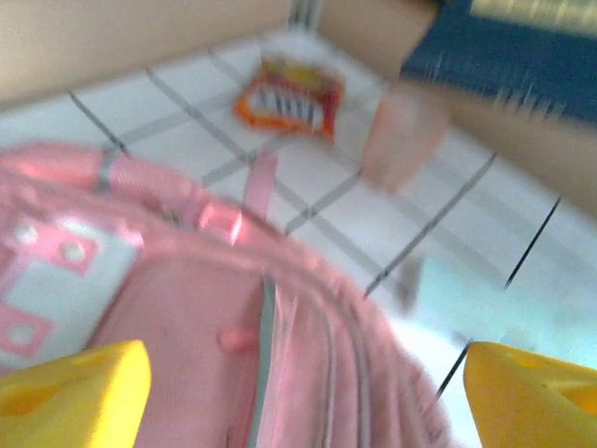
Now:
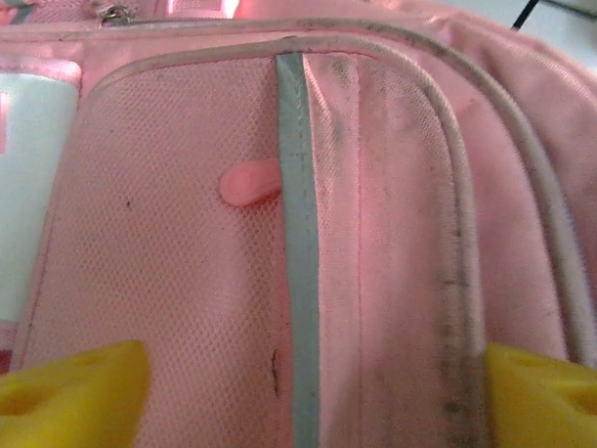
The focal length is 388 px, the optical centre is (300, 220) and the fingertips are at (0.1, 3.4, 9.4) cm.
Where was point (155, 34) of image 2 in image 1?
[193, 238]
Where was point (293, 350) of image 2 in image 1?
[249, 429]
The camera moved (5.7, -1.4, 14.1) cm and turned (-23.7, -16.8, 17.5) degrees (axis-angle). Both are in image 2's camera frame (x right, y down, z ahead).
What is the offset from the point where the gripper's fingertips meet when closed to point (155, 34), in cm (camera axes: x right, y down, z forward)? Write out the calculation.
In image 1: (193, 238)
Lens distortion: small
Corrected for the turn = (193, 238) rotated by (23.7, 16.8, -17.5) degrees = (292, 90)
Shift in x = 292 - 155 = 137 px
Pixels from centre = 292 - 300 = -8 px
Depth = (focal length × move right - pixels from centre × move ahead) / shift = (388 × 5.7 - (-8) × 14.1) / 137 = (2211.6 - (-112.8)) / 137 = 2324.4 / 137 = 17.0 cm
Right of the camera = (x - centre x) × depth / focal length = (155 - 300) × 17.0 / 388 = -6.4 cm
Down from the camera = (y - centre y) × depth / focal length = (34 - 220) × 17.0 / 388 = -8.1 cm
Offset = (right, down, depth) - fingertips = (-6.4, -8.1, 17.0) - (0.1, 3.4, 9.4) = (-6.5, -11.5, 7.6) cm
If I closed now, would that point be between the fingertips? no
